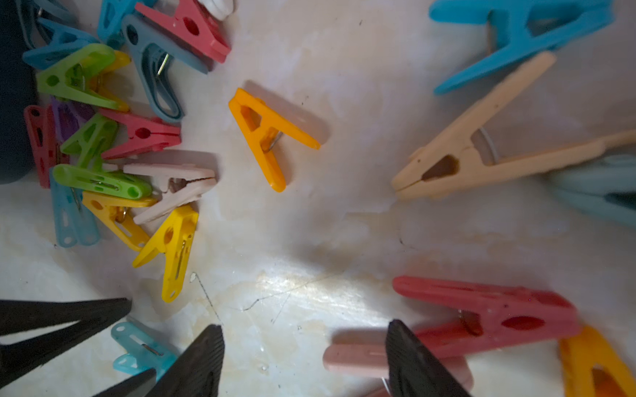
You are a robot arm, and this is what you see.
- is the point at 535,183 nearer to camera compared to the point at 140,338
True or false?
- true
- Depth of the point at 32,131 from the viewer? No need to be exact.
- around 0.17 meters
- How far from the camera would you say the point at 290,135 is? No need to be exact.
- around 0.11 meters
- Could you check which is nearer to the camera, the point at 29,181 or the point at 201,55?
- the point at 201,55
